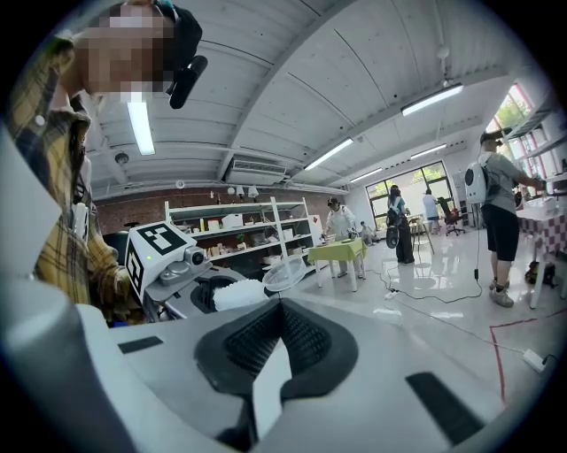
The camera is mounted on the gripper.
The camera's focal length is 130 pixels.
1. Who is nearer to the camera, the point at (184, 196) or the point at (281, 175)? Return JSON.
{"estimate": "point at (184, 196)"}
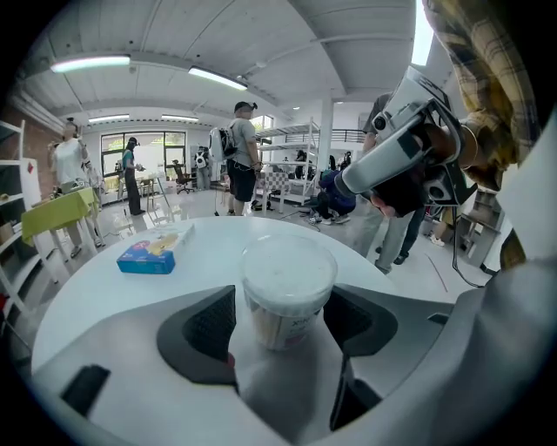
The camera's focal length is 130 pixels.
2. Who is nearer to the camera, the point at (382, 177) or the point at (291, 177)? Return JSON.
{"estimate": "point at (382, 177)"}
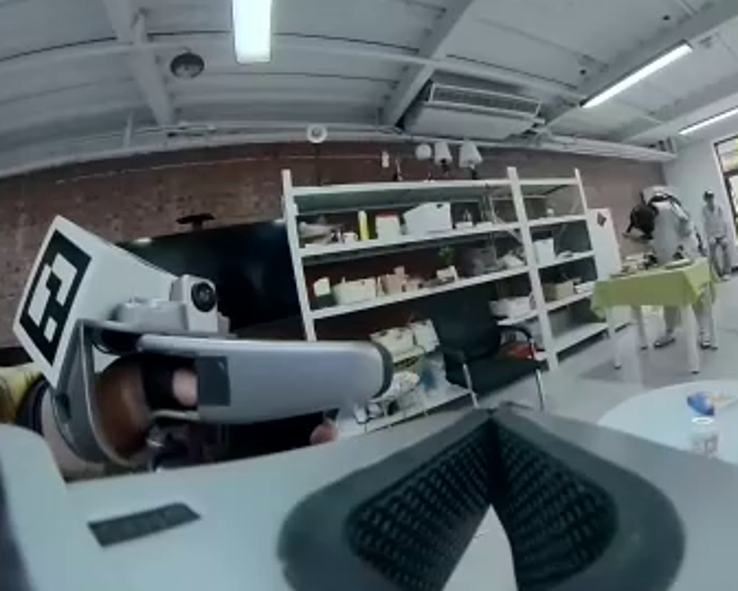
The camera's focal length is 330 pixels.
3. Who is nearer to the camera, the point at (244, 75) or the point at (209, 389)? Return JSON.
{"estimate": "point at (209, 389)"}
